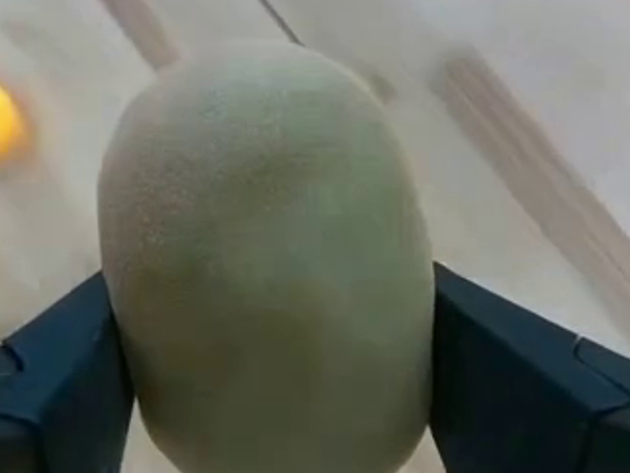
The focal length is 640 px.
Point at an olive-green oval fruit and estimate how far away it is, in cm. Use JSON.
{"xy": [269, 249], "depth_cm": 7.6}
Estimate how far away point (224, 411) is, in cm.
8.2
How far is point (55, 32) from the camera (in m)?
0.234
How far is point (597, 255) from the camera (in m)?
0.194
